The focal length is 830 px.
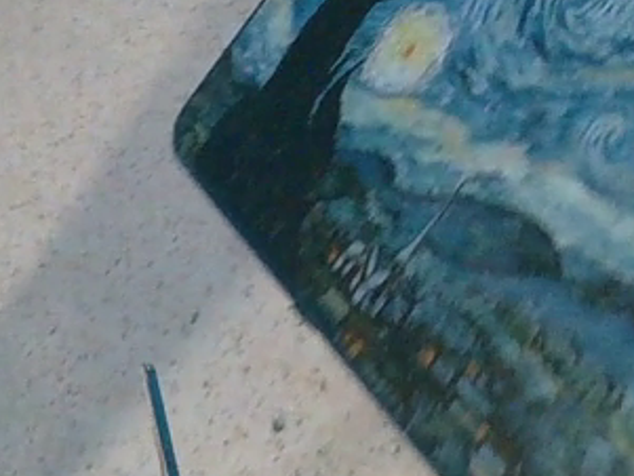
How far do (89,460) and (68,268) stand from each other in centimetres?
10.1

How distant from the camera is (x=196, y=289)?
0.328 meters

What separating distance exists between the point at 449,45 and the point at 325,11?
44 millimetres

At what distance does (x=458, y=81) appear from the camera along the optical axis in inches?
7.45

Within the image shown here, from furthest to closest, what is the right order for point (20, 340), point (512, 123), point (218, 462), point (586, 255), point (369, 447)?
point (20, 340), point (218, 462), point (369, 447), point (512, 123), point (586, 255)

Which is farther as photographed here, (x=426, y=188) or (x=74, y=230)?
(x=74, y=230)

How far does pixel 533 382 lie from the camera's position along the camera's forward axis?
153 mm

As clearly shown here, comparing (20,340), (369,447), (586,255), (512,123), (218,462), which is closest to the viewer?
(586,255)

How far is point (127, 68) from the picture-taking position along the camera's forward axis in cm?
42.1

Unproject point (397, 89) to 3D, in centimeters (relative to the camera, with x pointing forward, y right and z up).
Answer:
(19.9, 1.8, 3.4)

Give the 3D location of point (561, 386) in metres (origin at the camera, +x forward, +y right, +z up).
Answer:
(0.150, 0.042, -0.026)

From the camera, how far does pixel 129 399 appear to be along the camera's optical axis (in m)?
0.327

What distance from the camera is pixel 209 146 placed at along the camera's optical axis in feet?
0.769

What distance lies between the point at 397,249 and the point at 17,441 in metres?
0.256

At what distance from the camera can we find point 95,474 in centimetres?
32.3

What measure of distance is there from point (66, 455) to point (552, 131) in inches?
9.99

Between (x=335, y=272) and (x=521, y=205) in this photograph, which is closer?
(x=521, y=205)

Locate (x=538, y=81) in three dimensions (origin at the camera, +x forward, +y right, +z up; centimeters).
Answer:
(17.6, 4.4, 3.1)

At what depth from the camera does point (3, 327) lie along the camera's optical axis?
15.97 inches

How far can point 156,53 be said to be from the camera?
1.342 feet

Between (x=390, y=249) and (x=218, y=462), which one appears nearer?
(x=390, y=249)

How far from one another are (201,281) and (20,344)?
0.403 feet

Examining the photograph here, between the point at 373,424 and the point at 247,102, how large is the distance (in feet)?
0.344
